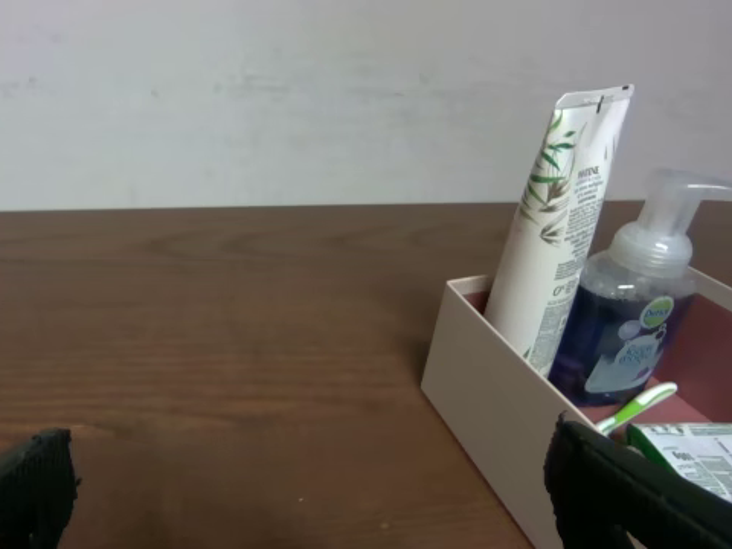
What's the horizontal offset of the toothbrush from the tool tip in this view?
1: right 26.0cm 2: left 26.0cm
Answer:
1: right 26.0cm
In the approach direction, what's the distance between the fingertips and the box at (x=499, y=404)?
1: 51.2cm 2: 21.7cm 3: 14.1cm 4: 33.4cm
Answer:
3: 14.1cm
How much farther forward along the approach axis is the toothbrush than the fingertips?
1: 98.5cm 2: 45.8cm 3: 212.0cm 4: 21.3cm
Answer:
4: 21.3cm
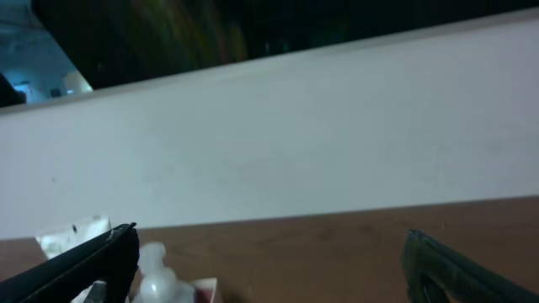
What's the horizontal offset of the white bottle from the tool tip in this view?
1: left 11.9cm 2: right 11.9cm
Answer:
1: left 11.9cm
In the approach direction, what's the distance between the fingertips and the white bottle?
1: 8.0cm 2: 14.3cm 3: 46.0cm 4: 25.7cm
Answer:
2: 14.3cm
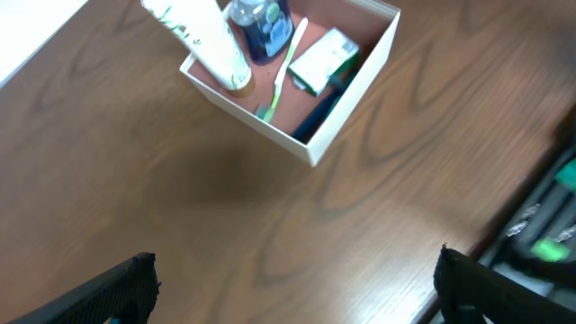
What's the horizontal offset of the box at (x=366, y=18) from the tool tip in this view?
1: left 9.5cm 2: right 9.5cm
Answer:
2: right 9.5cm
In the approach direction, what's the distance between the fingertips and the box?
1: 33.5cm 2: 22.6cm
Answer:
1: 33.5cm
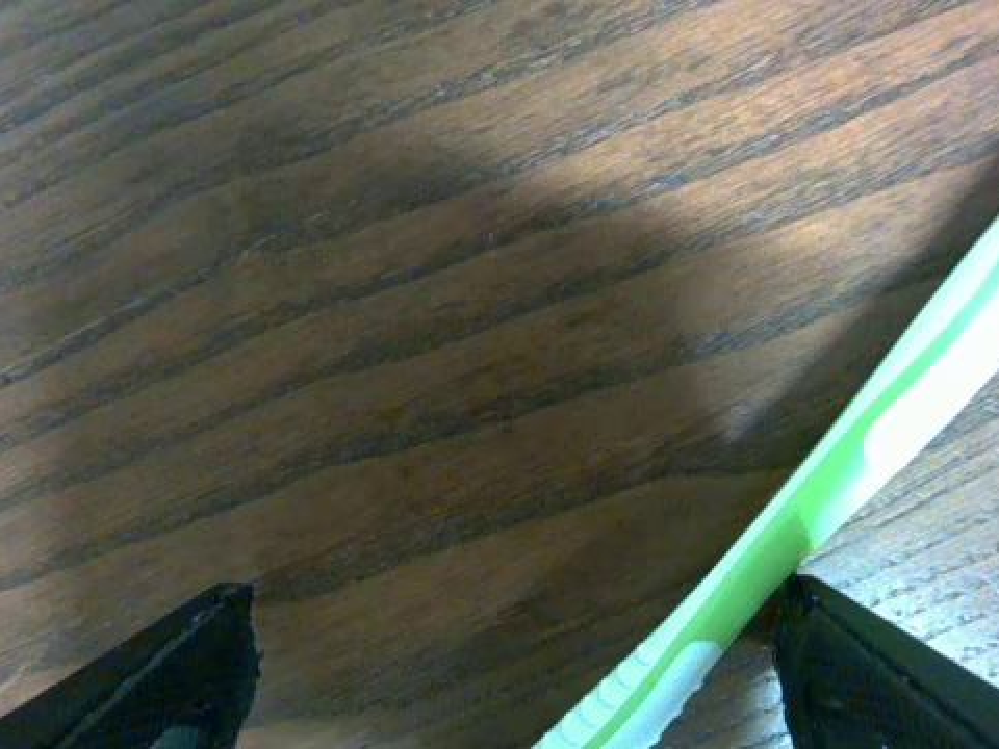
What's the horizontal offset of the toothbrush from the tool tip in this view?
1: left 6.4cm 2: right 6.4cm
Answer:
2: right 6.4cm
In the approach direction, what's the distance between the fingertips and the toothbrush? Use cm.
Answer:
1.4cm
